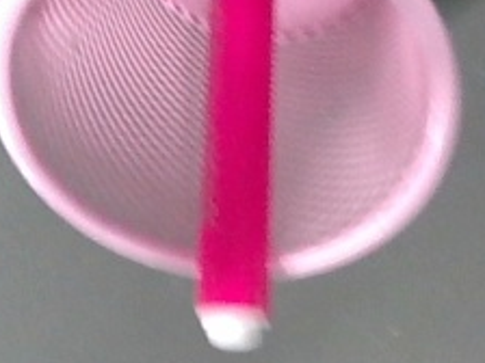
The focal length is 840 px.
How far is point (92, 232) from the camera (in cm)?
18.8
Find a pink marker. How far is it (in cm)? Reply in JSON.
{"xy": [237, 130], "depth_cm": 16.6}
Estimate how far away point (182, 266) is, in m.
0.193
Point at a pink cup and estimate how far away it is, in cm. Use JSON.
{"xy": [109, 72], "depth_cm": 20.0}
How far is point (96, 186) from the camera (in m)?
0.189
